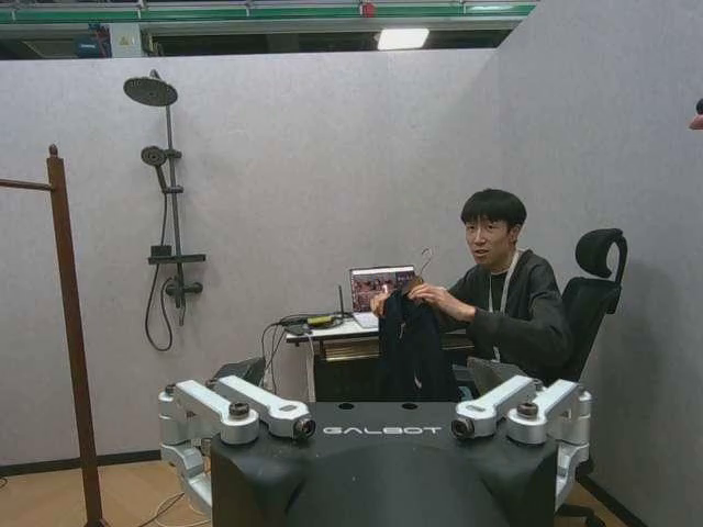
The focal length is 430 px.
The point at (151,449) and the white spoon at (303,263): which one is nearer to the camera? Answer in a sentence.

This photo doesn't show any white spoon.

